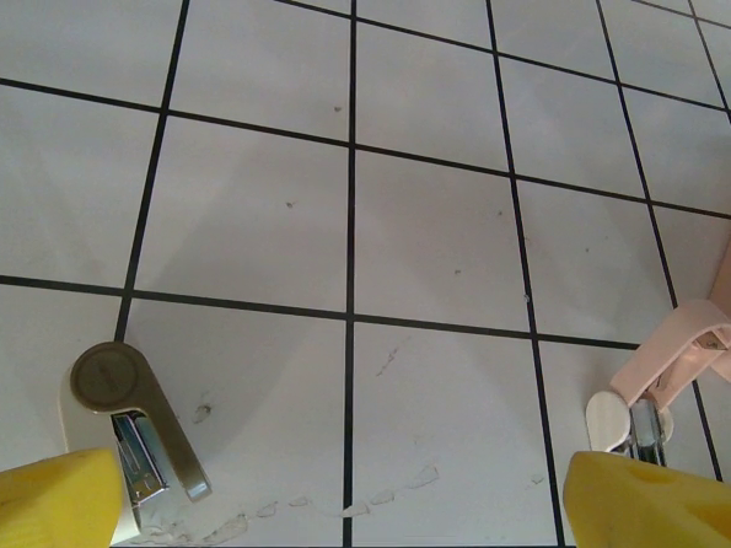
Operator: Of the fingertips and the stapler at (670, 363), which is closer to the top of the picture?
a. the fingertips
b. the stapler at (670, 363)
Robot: b. the stapler at (670, 363)
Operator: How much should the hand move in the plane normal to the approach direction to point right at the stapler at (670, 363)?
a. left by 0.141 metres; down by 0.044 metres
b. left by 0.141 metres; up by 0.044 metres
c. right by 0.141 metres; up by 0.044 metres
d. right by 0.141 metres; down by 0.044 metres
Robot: d. right by 0.141 metres; down by 0.044 metres
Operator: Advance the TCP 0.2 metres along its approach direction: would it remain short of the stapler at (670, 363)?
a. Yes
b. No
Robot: b. No
